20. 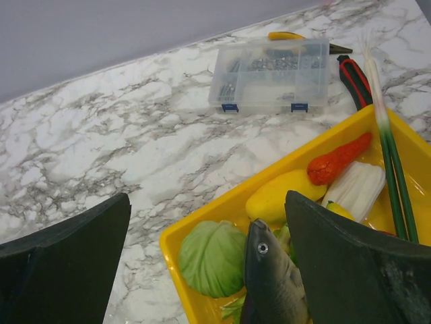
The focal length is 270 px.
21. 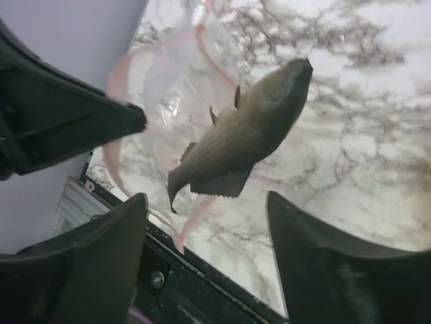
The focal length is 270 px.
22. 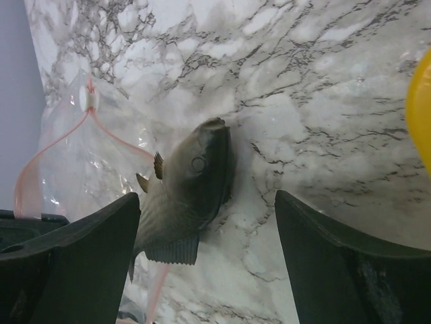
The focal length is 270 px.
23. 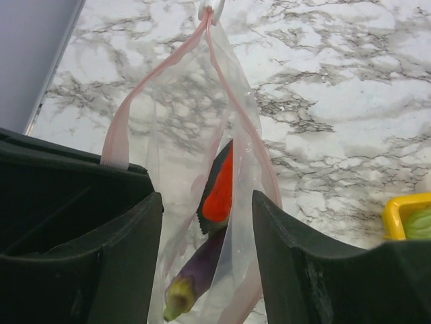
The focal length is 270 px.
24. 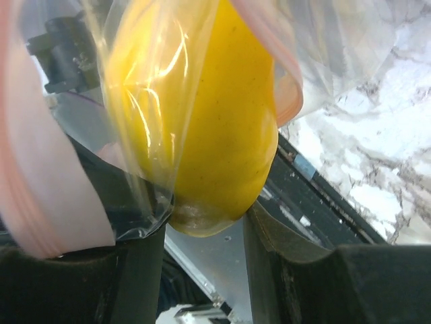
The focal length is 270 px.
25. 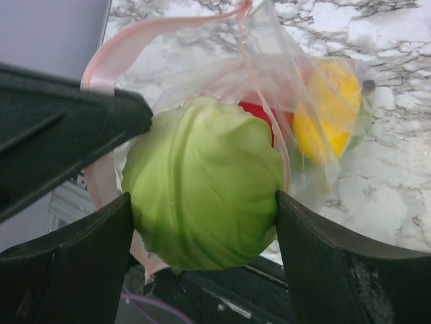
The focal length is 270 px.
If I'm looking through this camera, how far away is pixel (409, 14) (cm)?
32.5
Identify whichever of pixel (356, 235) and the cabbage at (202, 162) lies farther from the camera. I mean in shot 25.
cabbage at (202, 162)
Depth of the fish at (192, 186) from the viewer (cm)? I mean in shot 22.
16.4
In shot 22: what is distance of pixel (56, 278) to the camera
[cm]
7.4
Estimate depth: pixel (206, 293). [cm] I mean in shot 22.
24.9
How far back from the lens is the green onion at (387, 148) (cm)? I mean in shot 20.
34.5
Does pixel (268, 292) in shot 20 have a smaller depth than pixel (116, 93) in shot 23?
yep
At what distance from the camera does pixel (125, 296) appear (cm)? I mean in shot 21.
11.3
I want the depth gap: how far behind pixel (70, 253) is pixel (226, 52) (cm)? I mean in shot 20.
42.9
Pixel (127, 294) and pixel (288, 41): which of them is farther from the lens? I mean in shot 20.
pixel (288, 41)
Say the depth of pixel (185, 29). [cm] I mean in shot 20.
58.7
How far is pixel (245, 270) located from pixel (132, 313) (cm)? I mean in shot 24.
54.1
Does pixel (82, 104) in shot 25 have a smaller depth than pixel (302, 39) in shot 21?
yep
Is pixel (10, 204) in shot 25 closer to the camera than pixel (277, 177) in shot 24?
yep
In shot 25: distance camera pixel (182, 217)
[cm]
12.1
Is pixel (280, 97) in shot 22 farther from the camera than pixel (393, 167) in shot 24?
nope
